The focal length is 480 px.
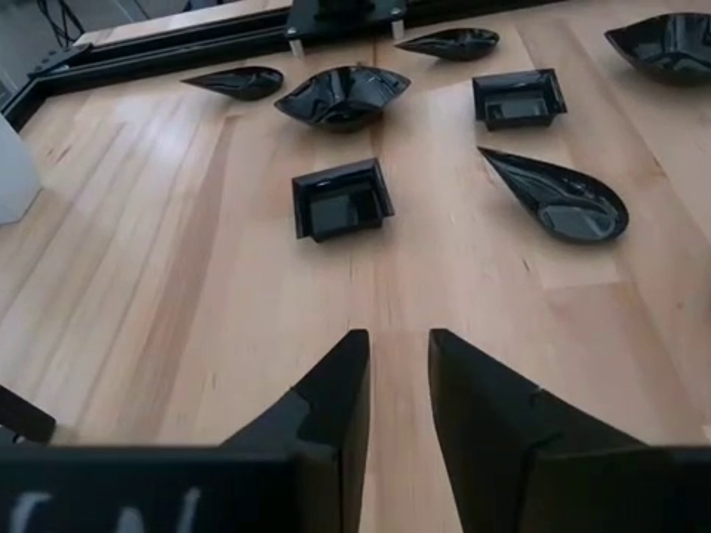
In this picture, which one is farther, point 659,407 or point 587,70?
point 587,70

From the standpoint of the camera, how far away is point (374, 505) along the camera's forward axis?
200 mm

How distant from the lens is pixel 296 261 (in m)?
0.305

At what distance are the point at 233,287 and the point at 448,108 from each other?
22.4 cm

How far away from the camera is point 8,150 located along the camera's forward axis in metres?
0.386

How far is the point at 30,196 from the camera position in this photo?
409mm

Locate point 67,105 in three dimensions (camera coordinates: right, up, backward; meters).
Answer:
(-0.320, 0.178, -0.530)

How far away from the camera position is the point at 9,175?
0.388 metres

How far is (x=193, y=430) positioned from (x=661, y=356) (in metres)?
0.228

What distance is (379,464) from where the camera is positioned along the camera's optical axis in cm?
21.1

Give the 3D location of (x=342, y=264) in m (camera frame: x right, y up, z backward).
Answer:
(-0.008, 0.001, -0.295)

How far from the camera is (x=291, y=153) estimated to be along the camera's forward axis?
38.7cm

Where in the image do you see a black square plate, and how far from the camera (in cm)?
[342,200], 31.9 cm

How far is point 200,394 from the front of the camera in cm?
25.3

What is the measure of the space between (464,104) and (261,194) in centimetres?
17.8

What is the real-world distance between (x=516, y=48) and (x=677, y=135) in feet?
0.571

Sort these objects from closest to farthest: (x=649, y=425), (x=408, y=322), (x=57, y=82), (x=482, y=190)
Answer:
(x=649, y=425), (x=408, y=322), (x=482, y=190), (x=57, y=82)

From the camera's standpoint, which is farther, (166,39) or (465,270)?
(166,39)
